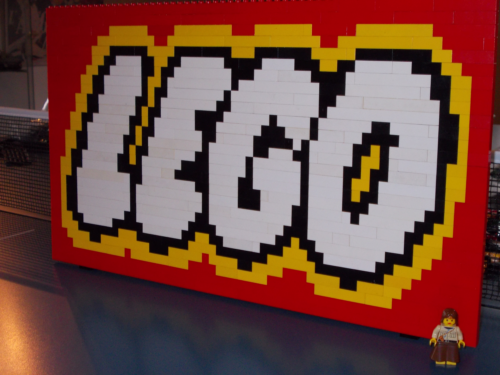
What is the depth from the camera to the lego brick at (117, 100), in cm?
73.6
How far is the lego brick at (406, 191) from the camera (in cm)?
59.2
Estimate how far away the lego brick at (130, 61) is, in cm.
72.0
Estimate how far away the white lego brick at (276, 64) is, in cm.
63.4
